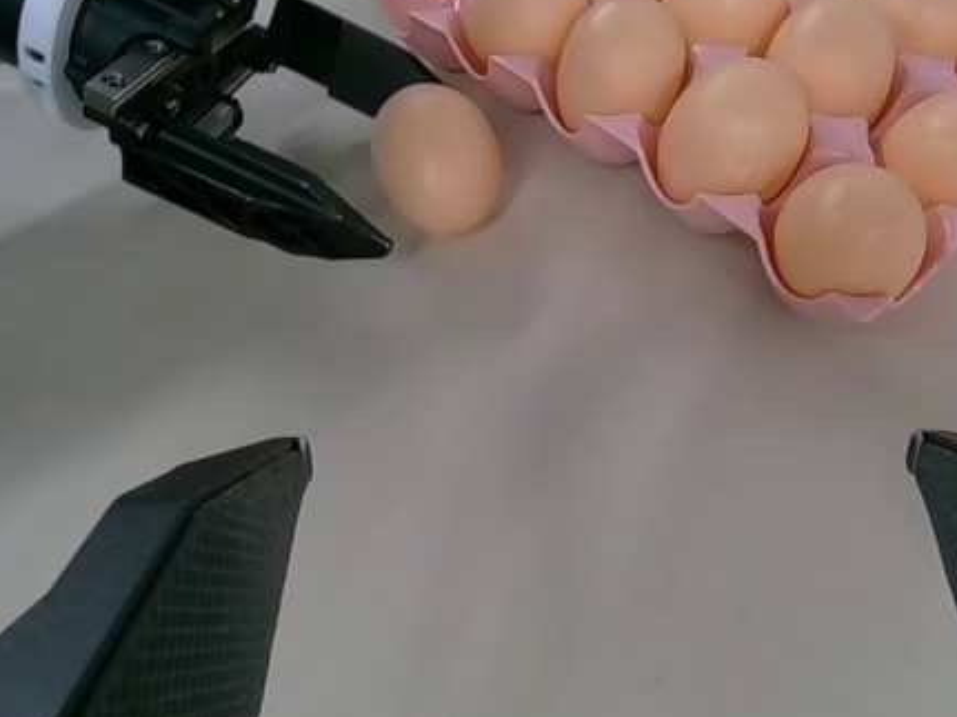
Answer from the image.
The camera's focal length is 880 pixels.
What depth does the camera see the matching peach-orange loose egg at pixel (434,160) at?
Answer:
0.262 m
What depth does the camera see the pink egg carton at pixel (700,207) at?
Answer:
0.258 m
Is the matching peach-orange loose egg at pixel (434,160) more than 0.08 m in width? Answer yes or no.
Answer:
No
What is the distance between the matching peach-orange loose egg at pixel (434,160) and the pink egg carton at pixel (700,207), measured point to point?
Answer:
0.080 m
